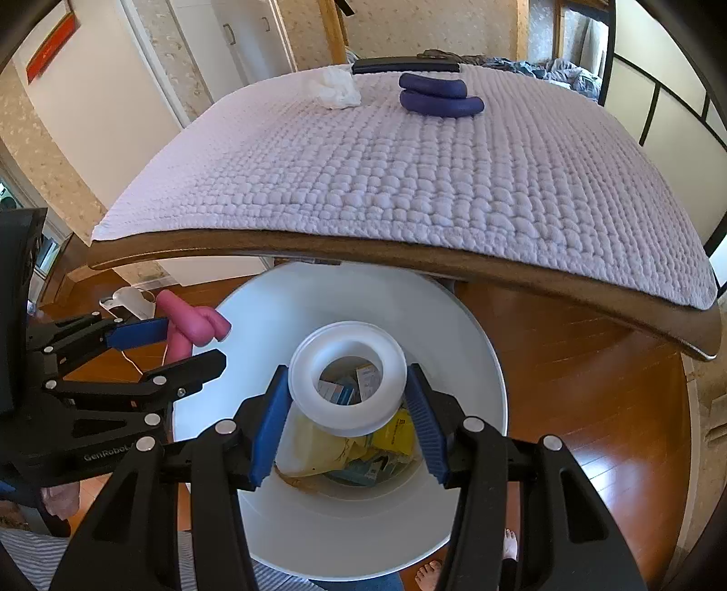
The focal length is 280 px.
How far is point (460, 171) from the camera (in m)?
0.180
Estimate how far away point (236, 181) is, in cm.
23.1
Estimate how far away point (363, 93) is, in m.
0.287
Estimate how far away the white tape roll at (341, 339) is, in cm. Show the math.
Real size: about 5.4 cm
Edge pixels: (333, 434), (359, 322)
Size in the image = sqrt((359 - 333)^2 + (434 - 322)^2) = 115 px
Distance from the camera = focal length * real size / size in the image = 280 * 5.4 / 115 = 13.1 cm
